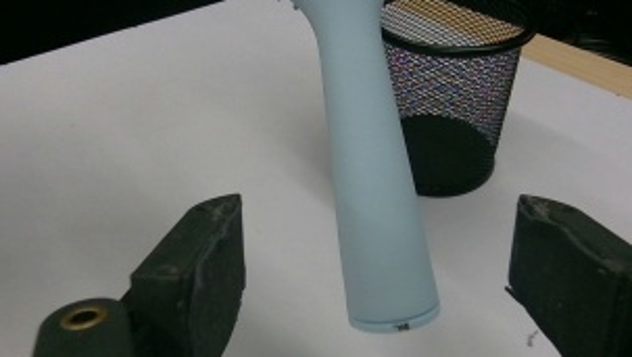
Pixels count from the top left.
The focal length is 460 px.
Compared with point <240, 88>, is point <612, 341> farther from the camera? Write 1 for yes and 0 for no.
0
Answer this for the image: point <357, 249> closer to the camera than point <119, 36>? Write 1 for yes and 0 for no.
1
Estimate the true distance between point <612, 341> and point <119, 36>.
roughly 0.520 m
